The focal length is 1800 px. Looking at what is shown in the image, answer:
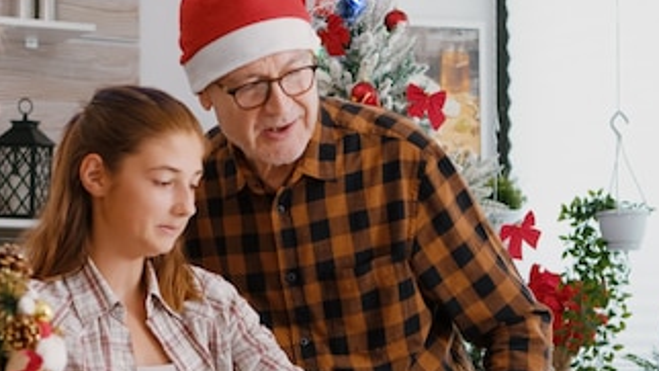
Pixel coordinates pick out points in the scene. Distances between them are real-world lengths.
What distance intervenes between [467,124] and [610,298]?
0.82 meters

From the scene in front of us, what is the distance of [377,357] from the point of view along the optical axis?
2838 mm

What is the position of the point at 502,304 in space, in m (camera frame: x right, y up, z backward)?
(0.27, -0.19, -2.83)

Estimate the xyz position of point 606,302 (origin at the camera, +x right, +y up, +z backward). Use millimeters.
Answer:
(727, -306, -4768)

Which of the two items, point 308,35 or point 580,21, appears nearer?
point 308,35

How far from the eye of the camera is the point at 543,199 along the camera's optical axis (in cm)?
534

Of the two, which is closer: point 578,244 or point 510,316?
point 510,316

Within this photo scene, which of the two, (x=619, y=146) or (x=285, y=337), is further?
(x=619, y=146)

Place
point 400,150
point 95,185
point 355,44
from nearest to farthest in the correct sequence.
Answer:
1. point 95,185
2. point 400,150
3. point 355,44

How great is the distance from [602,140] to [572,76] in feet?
0.74

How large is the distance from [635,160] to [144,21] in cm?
162

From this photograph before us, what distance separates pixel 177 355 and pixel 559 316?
249 centimetres

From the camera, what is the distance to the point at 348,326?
285cm

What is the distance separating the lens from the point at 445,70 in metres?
5.32

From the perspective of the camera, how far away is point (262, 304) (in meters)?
2.91

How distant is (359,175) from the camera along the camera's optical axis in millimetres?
2871

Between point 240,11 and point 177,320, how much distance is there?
2.00ft

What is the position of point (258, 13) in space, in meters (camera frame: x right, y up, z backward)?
(-0.11, 0.27, -2.84)

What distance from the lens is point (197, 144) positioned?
96.0 inches

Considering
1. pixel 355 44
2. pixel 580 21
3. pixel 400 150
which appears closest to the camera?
pixel 400 150

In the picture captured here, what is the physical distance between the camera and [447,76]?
5.33m

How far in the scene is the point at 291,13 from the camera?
9.54 feet

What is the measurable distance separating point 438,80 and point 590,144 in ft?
1.57
